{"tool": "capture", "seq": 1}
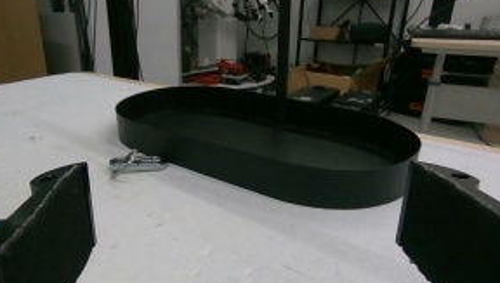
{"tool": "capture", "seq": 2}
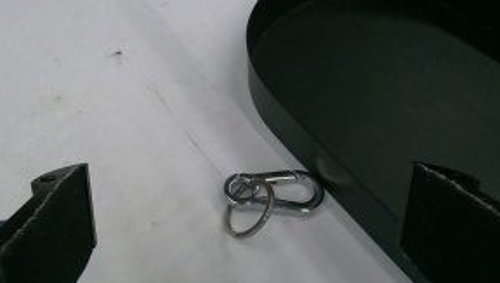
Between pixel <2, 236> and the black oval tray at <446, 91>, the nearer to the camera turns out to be pixel <2, 236>.
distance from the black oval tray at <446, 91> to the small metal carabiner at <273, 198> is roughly 5 in
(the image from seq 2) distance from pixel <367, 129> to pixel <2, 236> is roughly 7 in
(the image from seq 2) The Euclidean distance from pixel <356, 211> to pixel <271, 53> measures 5 in.
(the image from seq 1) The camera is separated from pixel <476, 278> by 3 in.
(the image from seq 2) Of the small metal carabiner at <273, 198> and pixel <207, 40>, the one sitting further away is pixel <207, 40>.
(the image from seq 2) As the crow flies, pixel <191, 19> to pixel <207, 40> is 1 in.
